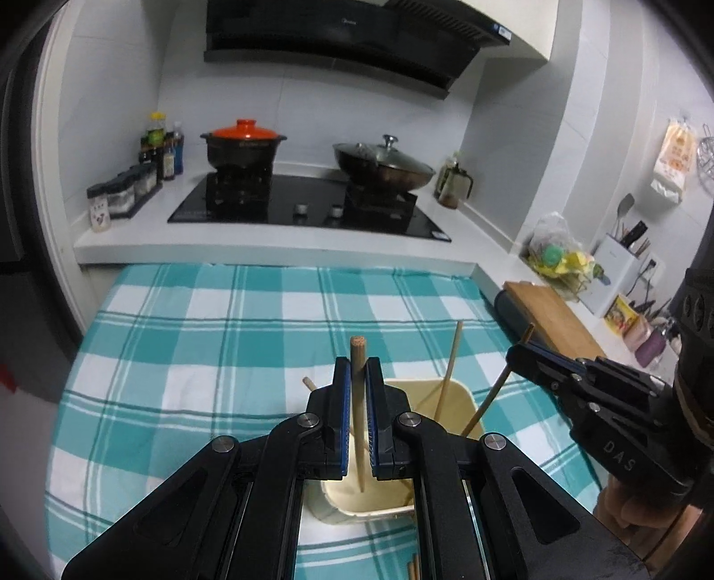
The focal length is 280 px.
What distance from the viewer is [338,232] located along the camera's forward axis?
628 mm

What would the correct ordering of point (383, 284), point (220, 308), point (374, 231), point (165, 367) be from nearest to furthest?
1. point (165, 367)
2. point (220, 308)
3. point (383, 284)
4. point (374, 231)

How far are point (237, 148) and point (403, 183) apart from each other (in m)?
0.45

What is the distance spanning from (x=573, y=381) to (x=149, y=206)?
856mm

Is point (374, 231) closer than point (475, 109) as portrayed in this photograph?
Yes

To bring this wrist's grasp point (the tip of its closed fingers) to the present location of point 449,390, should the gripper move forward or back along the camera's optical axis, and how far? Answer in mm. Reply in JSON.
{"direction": "forward", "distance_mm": 141}

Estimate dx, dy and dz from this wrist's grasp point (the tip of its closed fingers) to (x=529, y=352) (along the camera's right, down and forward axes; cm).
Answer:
(10.0, -0.3, 0.0)

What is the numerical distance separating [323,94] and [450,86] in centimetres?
47.3

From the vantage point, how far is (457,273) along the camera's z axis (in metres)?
0.69

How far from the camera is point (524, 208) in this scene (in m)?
0.73

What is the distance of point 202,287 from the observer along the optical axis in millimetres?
460

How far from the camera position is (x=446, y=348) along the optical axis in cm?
48.0

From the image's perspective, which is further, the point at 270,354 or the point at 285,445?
the point at 270,354

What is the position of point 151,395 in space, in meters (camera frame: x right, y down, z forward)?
(-0.272, 0.135, 0.278)

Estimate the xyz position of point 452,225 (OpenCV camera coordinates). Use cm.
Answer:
(33.3, -23.9, 87.5)

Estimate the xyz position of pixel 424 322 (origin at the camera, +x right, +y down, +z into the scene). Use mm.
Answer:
(137, 54, 526)

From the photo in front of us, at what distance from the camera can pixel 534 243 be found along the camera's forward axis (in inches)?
29.22

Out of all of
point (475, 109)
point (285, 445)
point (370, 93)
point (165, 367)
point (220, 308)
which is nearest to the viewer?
point (285, 445)

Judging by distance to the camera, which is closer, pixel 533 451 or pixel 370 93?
pixel 533 451

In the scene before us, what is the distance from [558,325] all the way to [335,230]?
565mm

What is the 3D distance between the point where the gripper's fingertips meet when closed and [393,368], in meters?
0.31

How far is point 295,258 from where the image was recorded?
1.815ft

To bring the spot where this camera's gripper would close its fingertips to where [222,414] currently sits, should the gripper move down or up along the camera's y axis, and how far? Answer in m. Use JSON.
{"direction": "down", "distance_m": 0.115}

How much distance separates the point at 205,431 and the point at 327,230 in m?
0.49

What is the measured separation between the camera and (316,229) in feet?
2.03

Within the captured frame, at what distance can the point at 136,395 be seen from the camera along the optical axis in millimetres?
268

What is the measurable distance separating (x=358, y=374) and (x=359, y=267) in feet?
1.65
